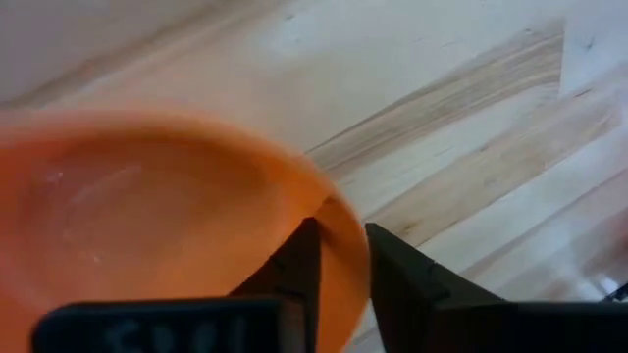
The spot at (x=197, y=164) or the spot at (x=402, y=101): which one is farther away from the camera? Reply in plain English.
Answer: I'd go with the spot at (x=402, y=101).
Depth to the orange bowl @ (x=147, y=235), please. [millimetres] Reply in plain English.
Answer: It's 111 millimeters away.
please estimate depth for the spot at (x=107, y=133)
[millimetres] Reply in plain English.
Answer: I'd estimate 94 millimeters.
